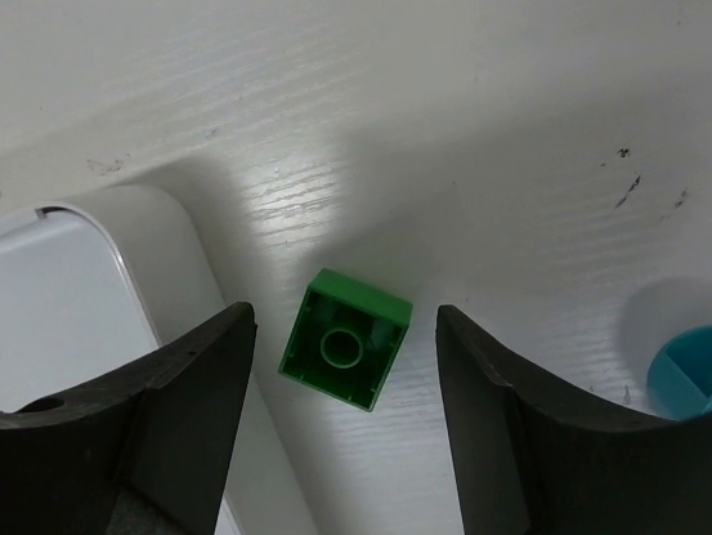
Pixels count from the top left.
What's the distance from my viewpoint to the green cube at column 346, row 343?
Close to 156 millimeters.
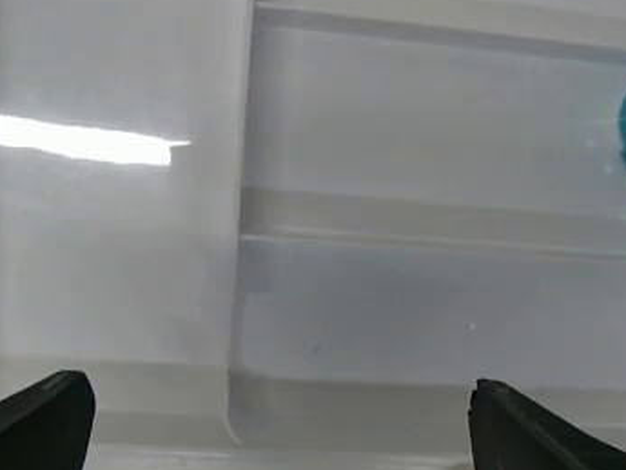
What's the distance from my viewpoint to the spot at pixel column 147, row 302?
Close to 289 millimeters.
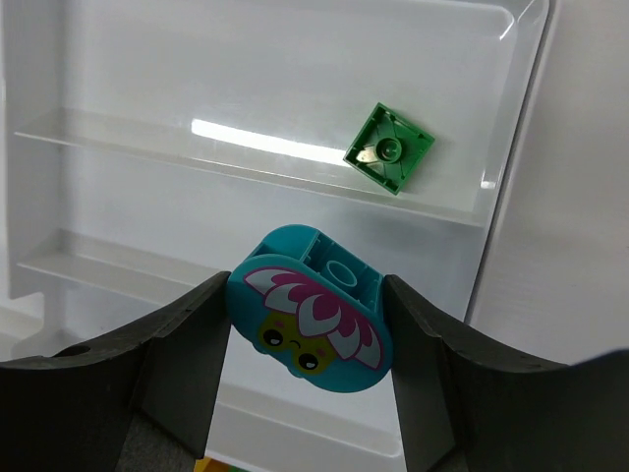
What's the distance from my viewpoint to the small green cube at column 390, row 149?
Close to 184 millimeters.
